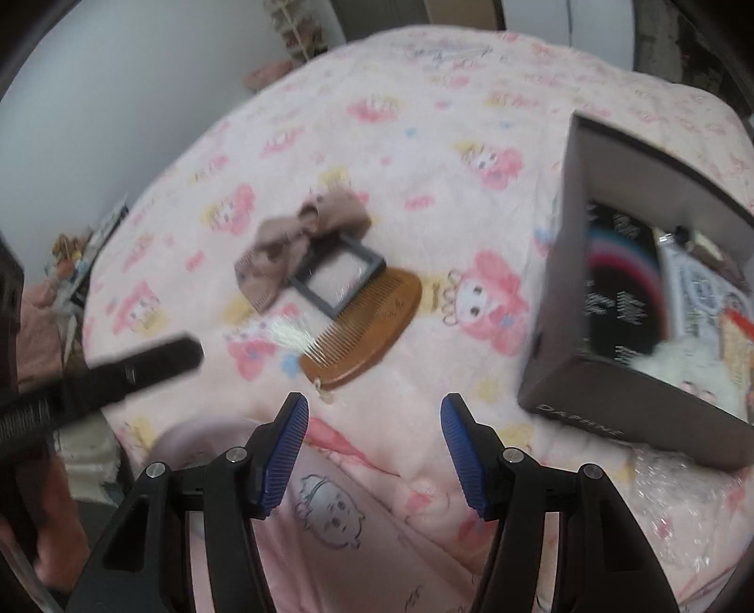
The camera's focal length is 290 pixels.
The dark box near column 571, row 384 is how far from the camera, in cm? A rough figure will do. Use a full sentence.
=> Measured from the camera, the dark box near column 571, row 384 is 11 cm away.
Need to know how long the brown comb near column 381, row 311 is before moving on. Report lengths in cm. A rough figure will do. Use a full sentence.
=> The maximum extent of the brown comb near column 381, row 311 is roughly 12 cm.
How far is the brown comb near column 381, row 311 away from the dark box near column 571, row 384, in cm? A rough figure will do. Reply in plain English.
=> Straight-line distance, the brown comb near column 381, row 311 to the dark box near column 571, row 384: 15 cm.
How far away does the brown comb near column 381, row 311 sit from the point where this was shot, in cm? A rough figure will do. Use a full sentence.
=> The brown comb near column 381, row 311 is at a depth of 23 cm.
